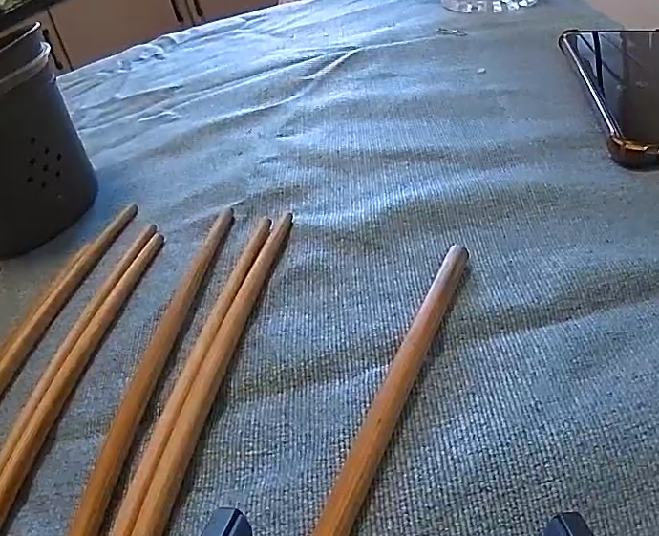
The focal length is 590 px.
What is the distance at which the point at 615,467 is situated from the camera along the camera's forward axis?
0.399 feet

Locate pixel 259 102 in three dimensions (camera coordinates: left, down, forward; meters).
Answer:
(0.044, -0.101, 0.346)

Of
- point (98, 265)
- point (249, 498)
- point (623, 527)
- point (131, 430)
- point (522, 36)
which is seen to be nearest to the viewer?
point (623, 527)

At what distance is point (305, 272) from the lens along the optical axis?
0.21m

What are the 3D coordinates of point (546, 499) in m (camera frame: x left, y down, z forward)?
(-0.050, 0.052, 0.121)

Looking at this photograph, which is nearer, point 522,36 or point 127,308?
point 127,308

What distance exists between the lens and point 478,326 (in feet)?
0.56

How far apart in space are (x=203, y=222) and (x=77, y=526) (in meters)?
0.14

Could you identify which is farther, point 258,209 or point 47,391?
point 258,209

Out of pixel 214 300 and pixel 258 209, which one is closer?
pixel 214 300

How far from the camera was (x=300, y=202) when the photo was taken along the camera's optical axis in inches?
9.75

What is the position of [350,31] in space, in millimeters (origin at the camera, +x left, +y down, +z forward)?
(-13, -187, 436)

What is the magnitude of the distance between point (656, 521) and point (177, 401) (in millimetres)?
134

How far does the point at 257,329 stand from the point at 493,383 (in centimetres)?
7.9

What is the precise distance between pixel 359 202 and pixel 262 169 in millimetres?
62

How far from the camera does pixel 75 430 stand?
0.17 m

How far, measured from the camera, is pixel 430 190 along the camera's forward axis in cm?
23.0

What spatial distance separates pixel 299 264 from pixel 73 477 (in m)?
0.11

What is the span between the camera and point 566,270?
0.18 metres

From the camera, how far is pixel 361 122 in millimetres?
294

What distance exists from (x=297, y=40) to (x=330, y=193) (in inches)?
9.88

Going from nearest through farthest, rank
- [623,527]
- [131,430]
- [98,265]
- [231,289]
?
[623,527] < [131,430] < [231,289] < [98,265]

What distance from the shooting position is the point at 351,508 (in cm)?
12.9
